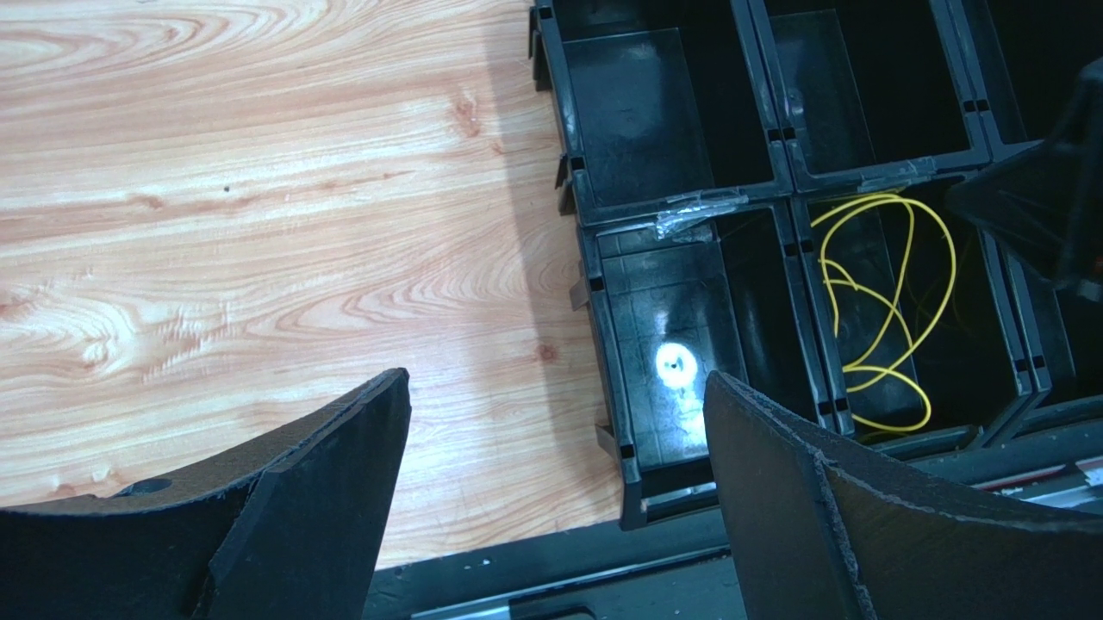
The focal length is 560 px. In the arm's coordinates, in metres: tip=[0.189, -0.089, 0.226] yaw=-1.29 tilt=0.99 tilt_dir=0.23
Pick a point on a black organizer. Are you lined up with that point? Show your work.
Black organizer: pixel (752, 108)
Going straight down, the gripper lands at: (531, 381)
Gap right in the picture ~ 0.119 m
Gap up in the picture ~ 0.154 m
Picture right, in the arm's axes = (cos(yaw), sin(yaw)) = (cos(-1.29), sin(-1.29)) = (0.277, -0.961)
Picture up, in the arm's axes = (-sin(yaw), cos(yaw)) = (0.961, 0.277)
Move = gap right * picture right + gap up * picture up = 0.119 * (0.277, -0.961) + 0.154 * (0.961, 0.277) = (0.181, -0.072) m
Target = tip + move = (0.189, -0.089) + (0.181, -0.072) = (0.370, -0.161) m
Length of the move = sqrt(0.181**2 + (-0.072)**2) = 0.195 m
Lined up (within 0.02 m)? 0.195 >= 0.02, so no
